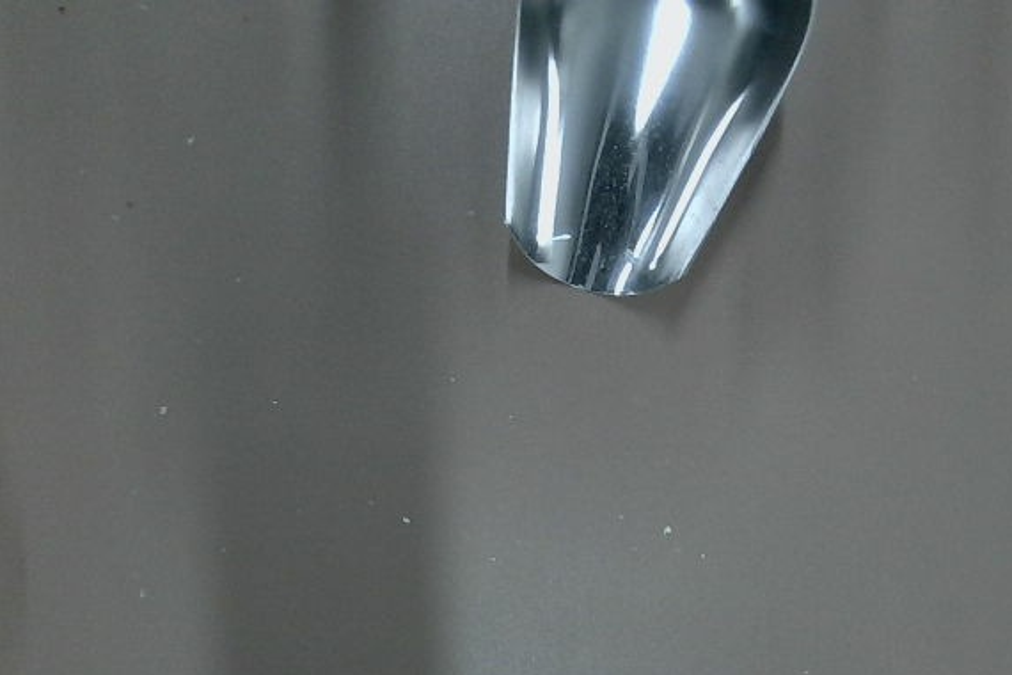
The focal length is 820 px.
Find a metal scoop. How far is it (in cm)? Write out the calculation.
Location: (643, 98)
Edge pixels: (510, 147), (755, 147)
Span in pixels = 755 − 510 = 245 px
Real span ≈ 8.5 cm
Depth = focal length × real span ÷ span in pixels = 820 × 8.5 ÷ 245 = 28.4 cm
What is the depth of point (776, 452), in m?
0.322
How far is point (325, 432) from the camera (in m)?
0.320
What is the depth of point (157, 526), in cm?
32.2
